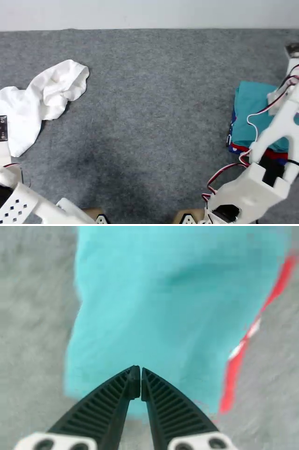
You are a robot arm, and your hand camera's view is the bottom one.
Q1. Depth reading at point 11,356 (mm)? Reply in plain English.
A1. Depth: 222mm.

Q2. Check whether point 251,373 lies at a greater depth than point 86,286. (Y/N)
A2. Y

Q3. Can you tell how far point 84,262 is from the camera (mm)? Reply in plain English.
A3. Point 84,262 sits about 202mm away.

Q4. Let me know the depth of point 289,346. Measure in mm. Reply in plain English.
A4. About 247mm.

